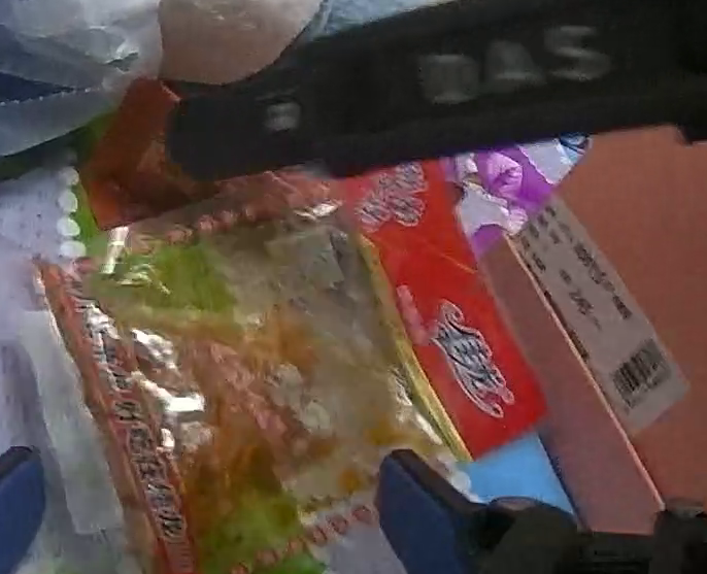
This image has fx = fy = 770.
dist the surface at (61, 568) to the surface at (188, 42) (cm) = 16
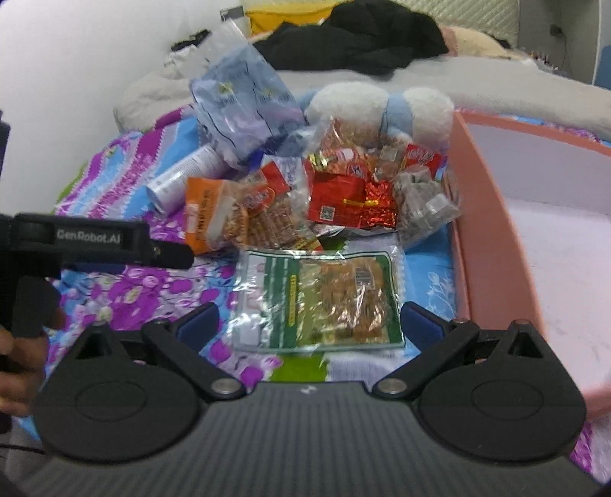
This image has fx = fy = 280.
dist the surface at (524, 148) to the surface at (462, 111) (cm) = 10
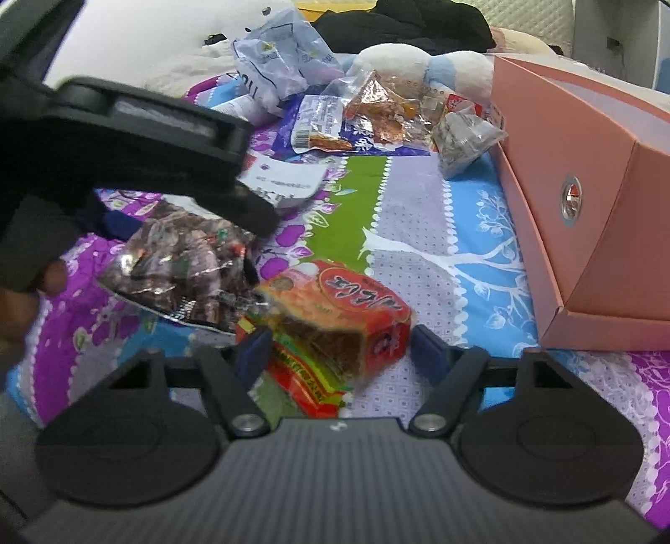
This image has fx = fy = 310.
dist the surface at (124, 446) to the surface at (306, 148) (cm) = 35
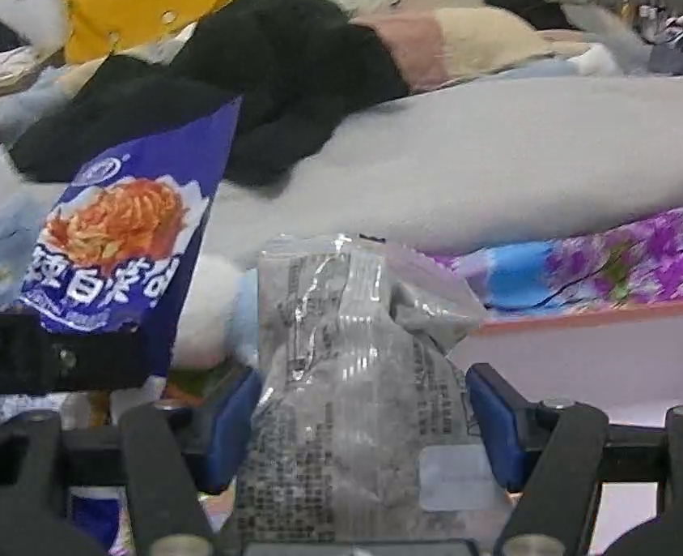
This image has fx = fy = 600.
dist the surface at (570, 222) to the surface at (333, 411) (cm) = 64
